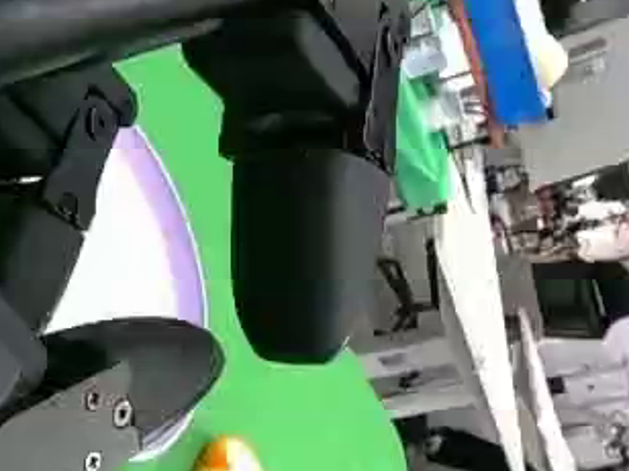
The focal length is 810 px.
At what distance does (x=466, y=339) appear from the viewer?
1.31 meters

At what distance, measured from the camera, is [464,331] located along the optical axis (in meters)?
1.31

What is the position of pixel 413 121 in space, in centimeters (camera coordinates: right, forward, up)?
(13.5, 111.0, 15.8)

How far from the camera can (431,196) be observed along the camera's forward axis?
1.14 m

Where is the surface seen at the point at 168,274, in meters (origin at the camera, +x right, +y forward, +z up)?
(-0.085, 0.465, -0.022)

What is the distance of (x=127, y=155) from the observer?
450 mm

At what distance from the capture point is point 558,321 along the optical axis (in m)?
3.44

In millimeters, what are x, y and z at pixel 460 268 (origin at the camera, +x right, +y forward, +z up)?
(248, 1392, -55)

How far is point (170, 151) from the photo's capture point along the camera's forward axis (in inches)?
21.25

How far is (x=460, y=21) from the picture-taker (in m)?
1.18

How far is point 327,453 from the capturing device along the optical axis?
673mm

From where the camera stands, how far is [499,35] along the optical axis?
3.828ft
